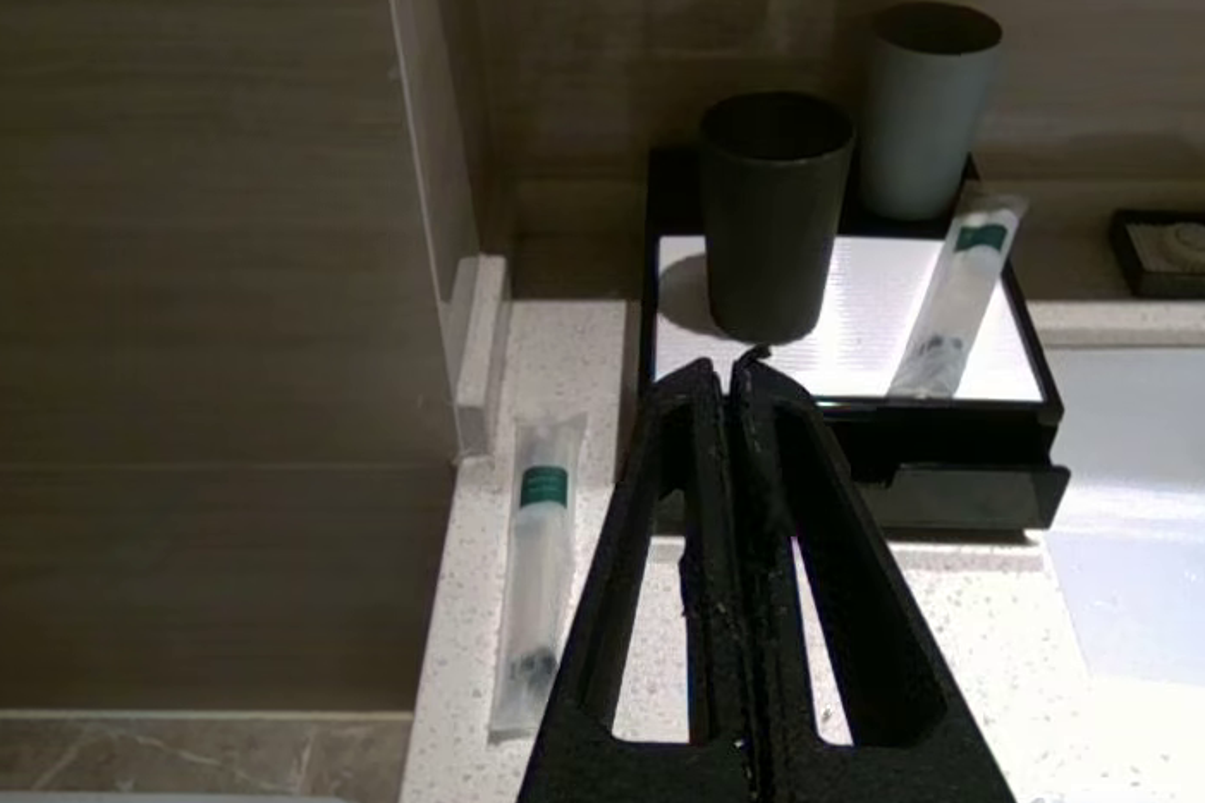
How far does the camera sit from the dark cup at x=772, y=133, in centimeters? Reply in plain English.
The estimated depth of the dark cup at x=772, y=133 from the camera is 56.0cm.
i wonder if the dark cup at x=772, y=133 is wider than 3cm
Yes.
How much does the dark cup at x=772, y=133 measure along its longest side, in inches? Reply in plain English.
The longest measurement of the dark cup at x=772, y=133 is around 5.0in.
